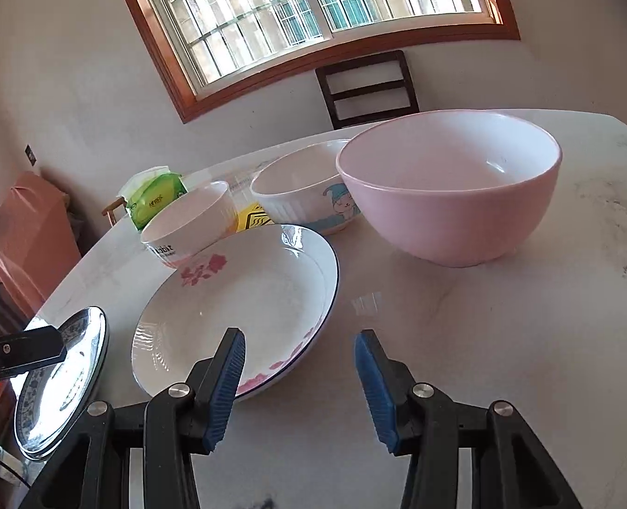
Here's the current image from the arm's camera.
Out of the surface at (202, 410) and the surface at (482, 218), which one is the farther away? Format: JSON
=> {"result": "surface at (482, 218)"}
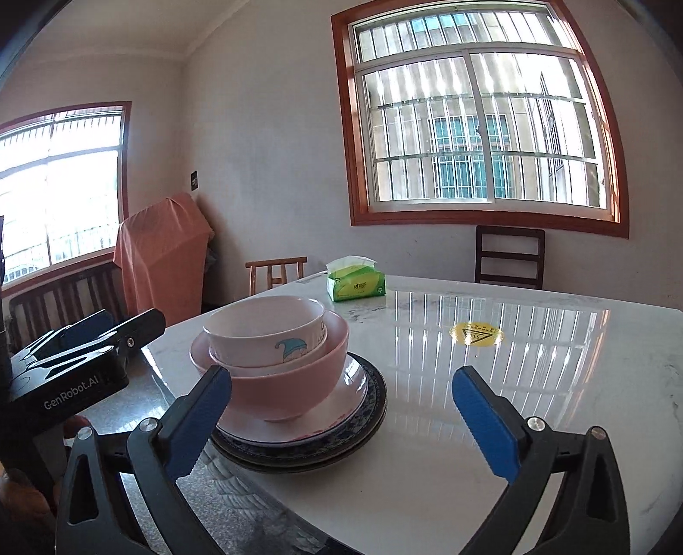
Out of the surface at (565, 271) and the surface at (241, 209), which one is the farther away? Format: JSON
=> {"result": "surface at (241, 209)"}
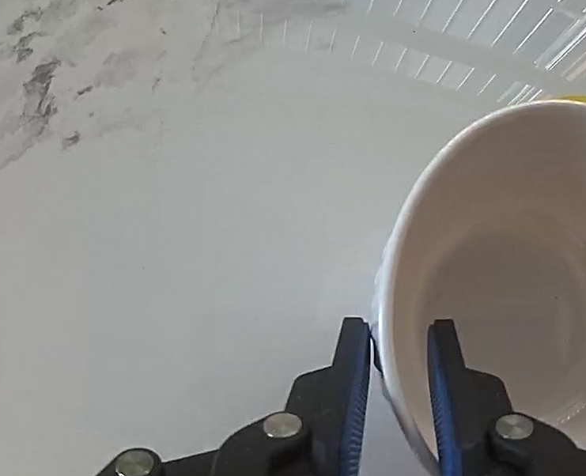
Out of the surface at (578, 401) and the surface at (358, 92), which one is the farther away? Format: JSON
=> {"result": "surface at (358, 92)"}
